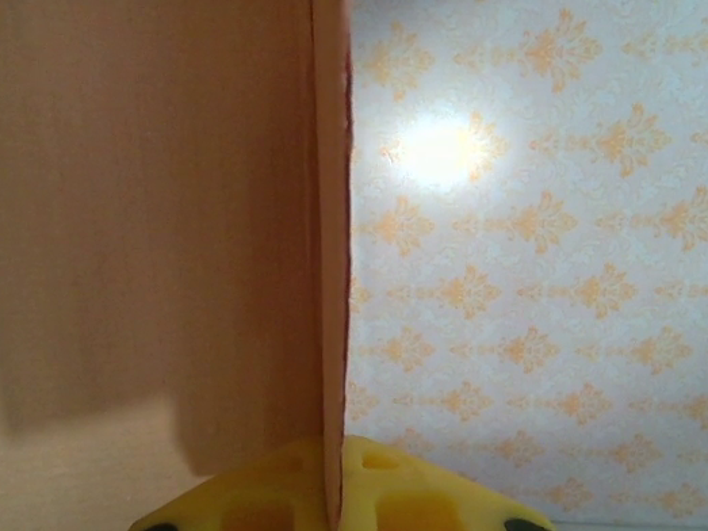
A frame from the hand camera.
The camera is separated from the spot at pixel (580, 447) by 23.8in.
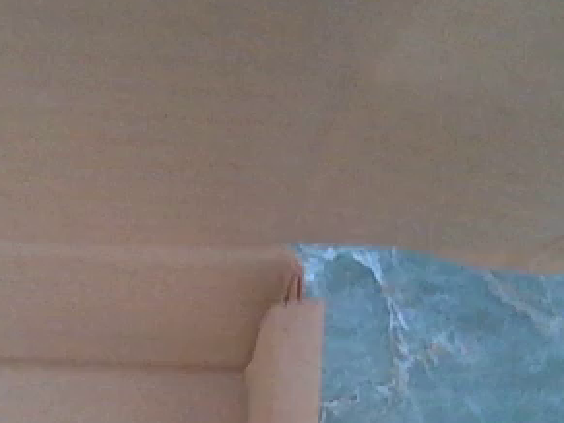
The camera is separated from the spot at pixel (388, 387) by 5.2in.
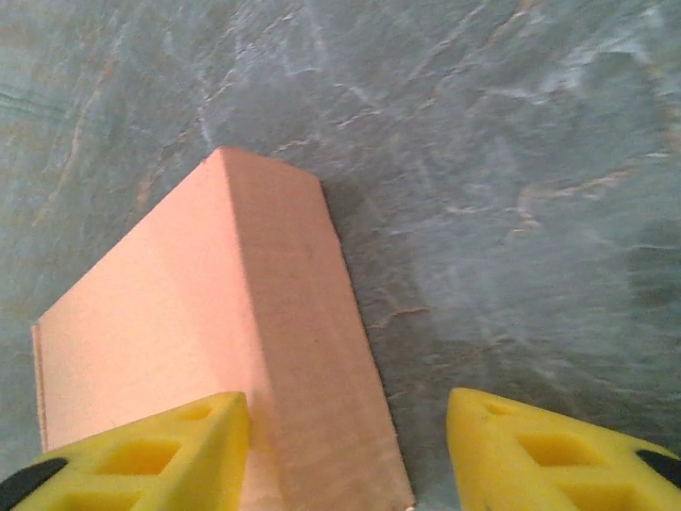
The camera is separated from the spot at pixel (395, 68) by 4.8in.
